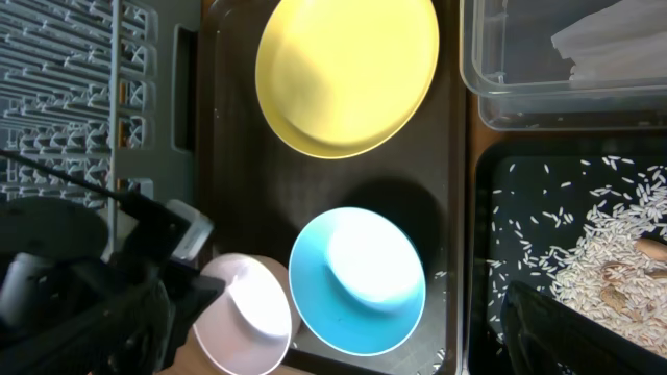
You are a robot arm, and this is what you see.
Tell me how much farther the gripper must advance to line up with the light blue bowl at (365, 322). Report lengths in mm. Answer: 156 mm
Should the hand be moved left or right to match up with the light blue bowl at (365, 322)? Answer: right
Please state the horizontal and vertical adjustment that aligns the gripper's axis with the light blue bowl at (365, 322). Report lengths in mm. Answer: right by 31 mm, down by 169 mm
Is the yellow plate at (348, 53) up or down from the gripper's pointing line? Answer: up
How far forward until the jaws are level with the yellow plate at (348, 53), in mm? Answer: 277 mm
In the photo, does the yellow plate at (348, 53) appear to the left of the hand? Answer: no
